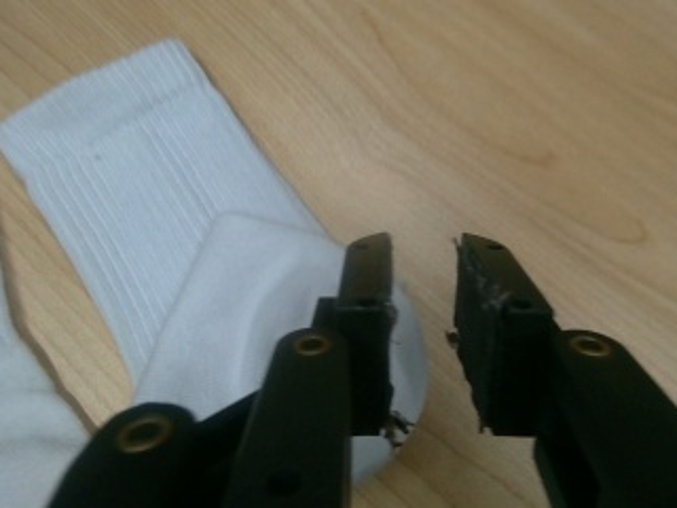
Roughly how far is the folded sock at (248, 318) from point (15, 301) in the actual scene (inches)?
3.1 in
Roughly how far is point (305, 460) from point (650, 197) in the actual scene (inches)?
6.5 in
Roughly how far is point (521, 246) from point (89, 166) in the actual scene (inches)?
6.0 in
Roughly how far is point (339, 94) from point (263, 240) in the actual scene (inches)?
2.7 in
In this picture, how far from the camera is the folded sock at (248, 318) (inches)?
5.1 in
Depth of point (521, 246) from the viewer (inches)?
6.0 in
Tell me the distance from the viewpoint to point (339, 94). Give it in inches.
6.9 in
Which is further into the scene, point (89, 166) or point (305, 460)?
point (89, 166)
